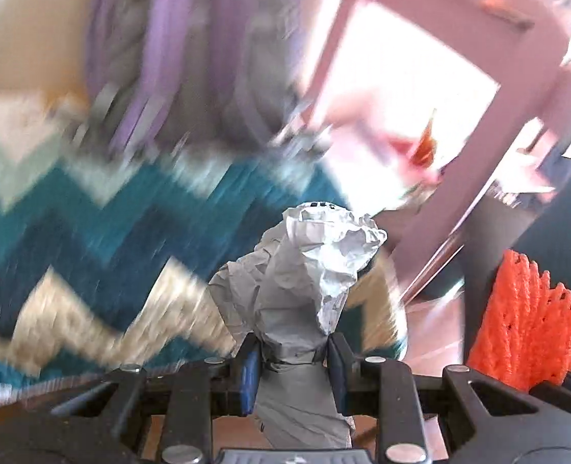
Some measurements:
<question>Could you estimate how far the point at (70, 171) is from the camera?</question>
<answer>495 mm.</answer>
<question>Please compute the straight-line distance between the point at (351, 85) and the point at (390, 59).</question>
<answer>124 mm.</answer>
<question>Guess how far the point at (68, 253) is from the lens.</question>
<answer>403 mm.</answer>
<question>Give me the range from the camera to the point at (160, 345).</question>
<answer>445 mm.</answer>
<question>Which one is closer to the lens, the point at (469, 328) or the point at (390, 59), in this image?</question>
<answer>The point at (469, 328).</answer>
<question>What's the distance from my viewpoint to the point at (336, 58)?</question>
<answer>746 mm.</answer>
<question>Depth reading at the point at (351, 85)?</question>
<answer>889 mm.</answer>
